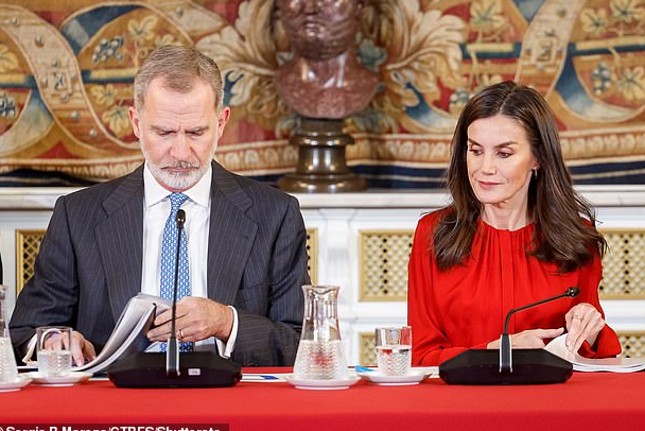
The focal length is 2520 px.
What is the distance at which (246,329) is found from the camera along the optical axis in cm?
609

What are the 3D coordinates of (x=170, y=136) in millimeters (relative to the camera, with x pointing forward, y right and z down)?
(6227, -376, -195)

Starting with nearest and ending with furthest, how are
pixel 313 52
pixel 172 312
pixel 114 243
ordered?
pixel 172 312
pixel 114 243
pixel 313 52

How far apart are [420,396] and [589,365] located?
0.87 meters

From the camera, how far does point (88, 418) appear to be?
427 centimetres

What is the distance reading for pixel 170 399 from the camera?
461 cm

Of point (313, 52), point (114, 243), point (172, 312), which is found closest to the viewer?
point (172, 312)

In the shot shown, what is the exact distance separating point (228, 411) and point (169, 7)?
583 centimetres

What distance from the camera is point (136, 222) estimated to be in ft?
21.3

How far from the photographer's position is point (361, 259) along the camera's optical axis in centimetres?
956

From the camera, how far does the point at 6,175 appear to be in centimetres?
995

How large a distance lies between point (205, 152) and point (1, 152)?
3.77 metres

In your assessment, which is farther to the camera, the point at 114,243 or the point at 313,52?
the point at 313,52

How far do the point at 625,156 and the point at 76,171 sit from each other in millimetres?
2188

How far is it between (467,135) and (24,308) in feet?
4.22

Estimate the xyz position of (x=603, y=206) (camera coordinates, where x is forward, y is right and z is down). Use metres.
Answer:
(9.51, 1.06, -0.03)

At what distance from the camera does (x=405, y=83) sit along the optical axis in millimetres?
10180

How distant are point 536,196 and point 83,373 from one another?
1987mm

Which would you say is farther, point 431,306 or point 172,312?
point 431,306

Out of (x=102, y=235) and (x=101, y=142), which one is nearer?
(x=102, y=235)

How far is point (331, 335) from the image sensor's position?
4980 millimetres

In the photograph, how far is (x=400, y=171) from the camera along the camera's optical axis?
10.2m

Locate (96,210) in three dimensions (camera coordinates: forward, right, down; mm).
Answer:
(6559, -589, -12)
